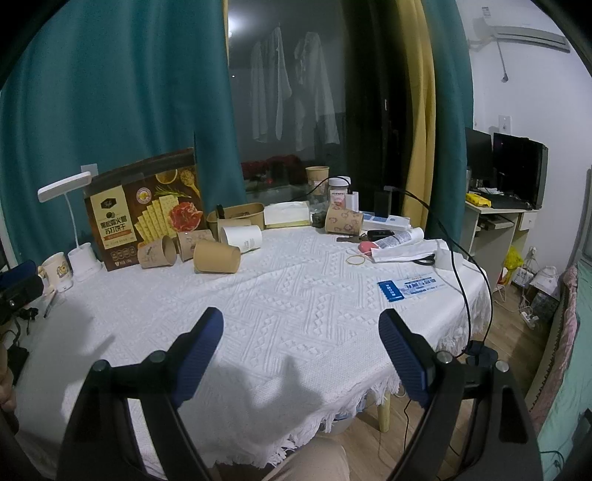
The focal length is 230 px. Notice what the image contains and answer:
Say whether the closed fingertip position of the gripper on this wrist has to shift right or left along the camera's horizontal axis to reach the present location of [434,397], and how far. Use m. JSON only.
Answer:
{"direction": "right", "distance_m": 0.041}

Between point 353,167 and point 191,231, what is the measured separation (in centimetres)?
96.3

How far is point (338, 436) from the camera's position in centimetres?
65.1

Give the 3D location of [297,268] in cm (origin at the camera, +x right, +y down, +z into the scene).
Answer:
(-0.3, 4.0, 43.5)

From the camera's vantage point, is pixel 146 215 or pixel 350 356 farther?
pixel 146 215

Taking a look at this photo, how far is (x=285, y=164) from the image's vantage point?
109.4 cm

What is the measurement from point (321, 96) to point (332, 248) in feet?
3.65

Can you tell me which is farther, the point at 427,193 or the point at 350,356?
the point at 427,193

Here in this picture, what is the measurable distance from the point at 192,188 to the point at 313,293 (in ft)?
1.24

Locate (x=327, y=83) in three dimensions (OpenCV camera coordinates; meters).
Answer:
(0.173, -0.993, 1.107)

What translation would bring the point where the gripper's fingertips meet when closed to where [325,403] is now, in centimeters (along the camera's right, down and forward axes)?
(2.7, 12.9, 6.9)

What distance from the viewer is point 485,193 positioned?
0.93 m

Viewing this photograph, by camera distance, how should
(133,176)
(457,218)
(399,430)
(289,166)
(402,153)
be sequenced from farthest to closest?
1. (289,166)
2. (402,153)
3. (457,218)
4. (399,430)
5. (133,176)

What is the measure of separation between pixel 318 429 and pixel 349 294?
0.21 meters

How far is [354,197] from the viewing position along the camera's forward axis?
1.905 feet

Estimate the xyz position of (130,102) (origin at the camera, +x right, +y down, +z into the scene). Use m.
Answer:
(-0.471, -0.405, 0.401)

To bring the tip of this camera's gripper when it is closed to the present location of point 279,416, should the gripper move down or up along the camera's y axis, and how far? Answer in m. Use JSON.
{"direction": "down", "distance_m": 0.134}

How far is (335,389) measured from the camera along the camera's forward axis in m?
0.21

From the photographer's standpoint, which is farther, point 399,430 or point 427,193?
point 427,193

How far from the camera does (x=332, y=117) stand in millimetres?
1205

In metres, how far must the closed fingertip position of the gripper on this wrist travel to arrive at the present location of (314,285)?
0.26

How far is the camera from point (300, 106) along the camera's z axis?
1097mm

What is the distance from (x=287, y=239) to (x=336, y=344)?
1.083 feet

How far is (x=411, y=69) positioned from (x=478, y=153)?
763 mm

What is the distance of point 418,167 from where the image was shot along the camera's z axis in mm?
810

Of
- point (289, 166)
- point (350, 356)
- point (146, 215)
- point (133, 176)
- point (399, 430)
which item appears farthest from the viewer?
point (289, 166)

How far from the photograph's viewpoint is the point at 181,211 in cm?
50.1
